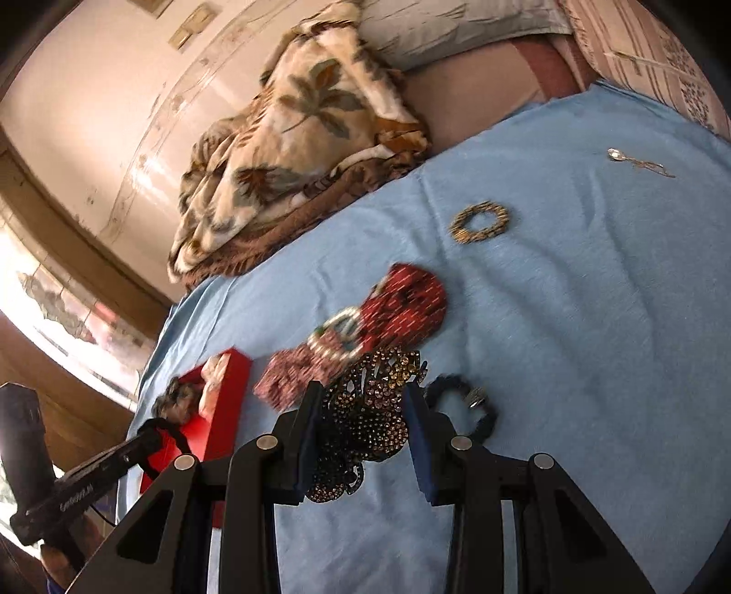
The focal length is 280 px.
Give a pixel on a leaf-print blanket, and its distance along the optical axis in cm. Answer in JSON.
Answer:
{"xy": [293, 137], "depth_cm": 39.1}

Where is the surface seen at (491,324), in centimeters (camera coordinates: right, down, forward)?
(9.5, 0.6, 19.0)

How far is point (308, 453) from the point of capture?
79 millimetres

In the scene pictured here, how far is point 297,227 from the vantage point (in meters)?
0.526

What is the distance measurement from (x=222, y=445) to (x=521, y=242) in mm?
370

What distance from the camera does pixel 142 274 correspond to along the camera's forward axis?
3.498 ft

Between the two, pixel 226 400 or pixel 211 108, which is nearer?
pixel 226 400

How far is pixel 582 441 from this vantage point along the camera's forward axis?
0.106m

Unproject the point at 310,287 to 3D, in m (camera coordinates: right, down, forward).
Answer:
(-0.069, -0.039, 0.383)

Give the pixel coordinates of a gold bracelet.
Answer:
(480, 224)

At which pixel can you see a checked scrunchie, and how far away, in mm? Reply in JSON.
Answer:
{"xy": [293, 370], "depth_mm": 255}

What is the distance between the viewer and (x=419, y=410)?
92 mm

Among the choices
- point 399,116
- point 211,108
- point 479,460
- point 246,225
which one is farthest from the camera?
point 211,108

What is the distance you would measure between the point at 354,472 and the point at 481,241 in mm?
223

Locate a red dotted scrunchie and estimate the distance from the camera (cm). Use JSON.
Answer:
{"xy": [407, 306], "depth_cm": 22.4}

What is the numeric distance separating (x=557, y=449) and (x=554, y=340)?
0.071m

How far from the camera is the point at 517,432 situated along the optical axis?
136 millimetres

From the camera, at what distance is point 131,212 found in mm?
881

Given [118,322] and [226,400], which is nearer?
[226,400]

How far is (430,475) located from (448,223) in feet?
0.889

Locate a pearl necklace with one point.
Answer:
(344,334)

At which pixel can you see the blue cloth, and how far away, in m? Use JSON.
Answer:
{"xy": [594, 343], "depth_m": 0.130}

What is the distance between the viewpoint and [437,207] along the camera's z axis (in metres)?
0.311
